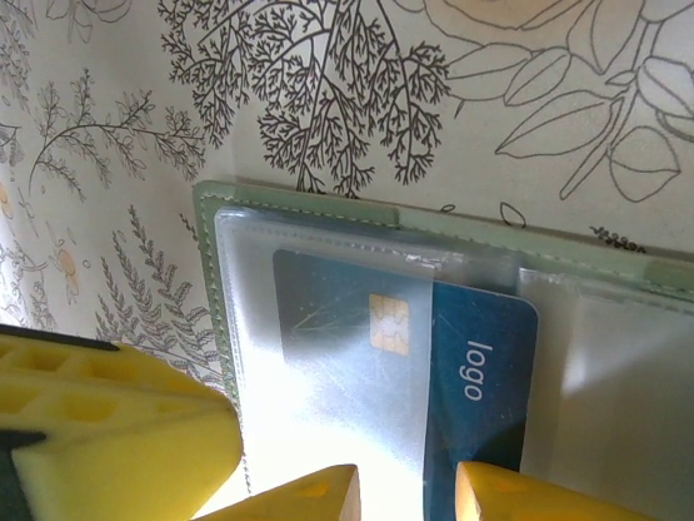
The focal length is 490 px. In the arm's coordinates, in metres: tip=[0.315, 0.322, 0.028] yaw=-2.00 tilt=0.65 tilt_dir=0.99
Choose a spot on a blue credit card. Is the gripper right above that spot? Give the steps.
Blue credit card: at (482, 362)
Spot straight below the gripper: (429, 467)
Gap right in the picture: about 0.011 m
Gap up in the picture: about 0.027 m
Picture right, in the arm's axes = (cos(yaw), sin(yaw)) = (cos(-2.00), sin(-2.00)) = (-0.416, -0.909)
Picture up, in the arm's axes = (-sin(yaw), cos(yaw)) = (0.909, -0.416)
Move = gap right * picture right + gap up * picture up = 0.011 * (-0.416, -0.909) + 0.027 * (0.909, -0.416) = (0.020, -0.021) m
Target = tip + move = (0.315, 0.322) + (0.020, -0.021) = (0.335, 0.301) m
Distance to move = sqrt(0.020^2 + (-0.021)^2) = 0.029 m
Lined up (within 0.02 m)? 0.029 >= 0.02, so no
